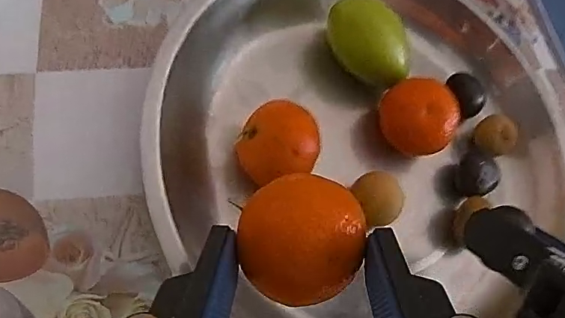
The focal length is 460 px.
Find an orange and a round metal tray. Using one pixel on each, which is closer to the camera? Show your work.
Orange: at (302, 230), depth ≈ 10.5 cm
Round metal tray: at (248, 41), depth ≈ 22.9 cm
Depths: 10.5 < 22.9
Answer: orange
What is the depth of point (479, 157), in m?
0.231
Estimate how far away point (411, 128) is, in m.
0.215
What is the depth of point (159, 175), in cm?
16.1
